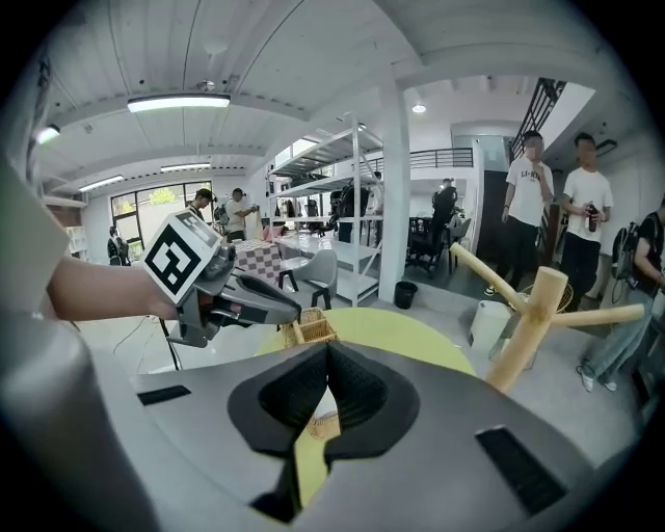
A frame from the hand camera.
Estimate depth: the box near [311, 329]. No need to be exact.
41 centimeters
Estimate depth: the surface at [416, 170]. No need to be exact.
610 centimeters
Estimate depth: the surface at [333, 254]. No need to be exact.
120 centimeters
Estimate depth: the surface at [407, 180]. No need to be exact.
150 centimeters
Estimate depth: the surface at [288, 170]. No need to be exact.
242 centimeters
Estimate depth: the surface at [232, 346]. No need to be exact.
129 centimeters
